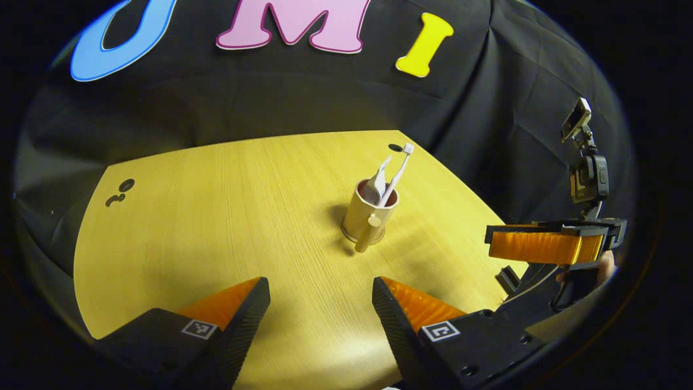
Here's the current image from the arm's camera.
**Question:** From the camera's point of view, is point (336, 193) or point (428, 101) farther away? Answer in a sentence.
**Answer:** Point (428, 101) lies farther out.

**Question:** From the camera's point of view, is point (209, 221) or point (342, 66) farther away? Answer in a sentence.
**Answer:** Point (342, 66) lies farther out.

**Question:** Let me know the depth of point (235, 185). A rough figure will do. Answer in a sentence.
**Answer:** I'd say 41 cm.

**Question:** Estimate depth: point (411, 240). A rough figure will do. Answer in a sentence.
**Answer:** It's 41 cm away.

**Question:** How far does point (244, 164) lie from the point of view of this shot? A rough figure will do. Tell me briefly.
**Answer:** Depth: 47 cm.

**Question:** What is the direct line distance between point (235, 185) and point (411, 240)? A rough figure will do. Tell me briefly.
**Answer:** Best guess: 40 cm.

